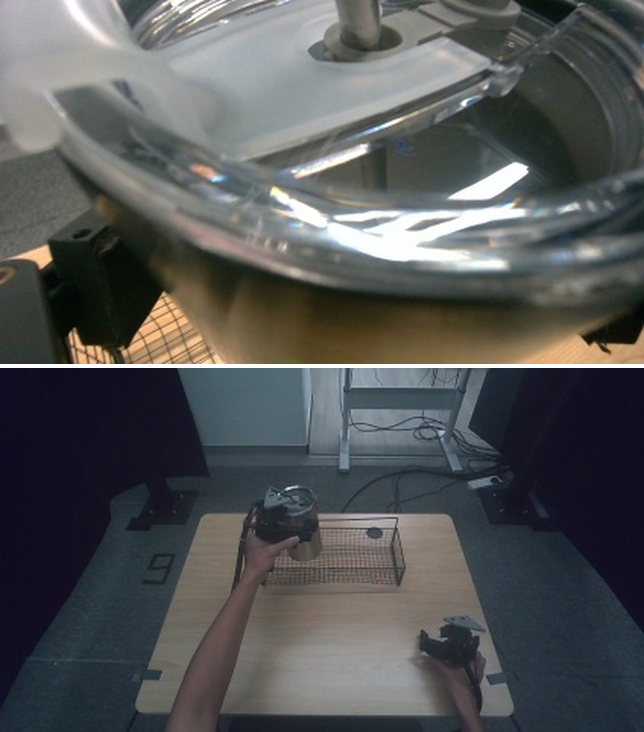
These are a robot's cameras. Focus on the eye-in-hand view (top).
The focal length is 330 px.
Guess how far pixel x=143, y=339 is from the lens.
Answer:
I'd estimate 26.2 cm.
